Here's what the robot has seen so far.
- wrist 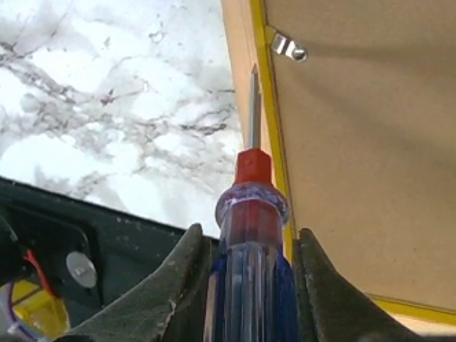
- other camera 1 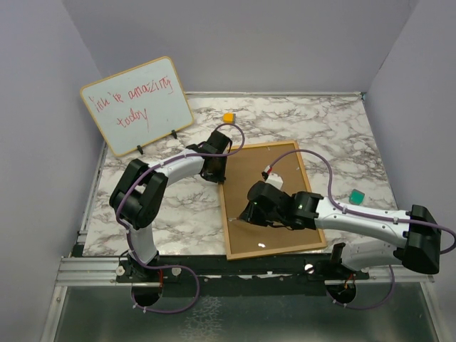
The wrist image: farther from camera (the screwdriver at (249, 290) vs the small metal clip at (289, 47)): small metal clip
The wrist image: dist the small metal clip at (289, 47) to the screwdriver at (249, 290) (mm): 140
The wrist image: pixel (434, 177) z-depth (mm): 213
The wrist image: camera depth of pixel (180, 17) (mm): 271
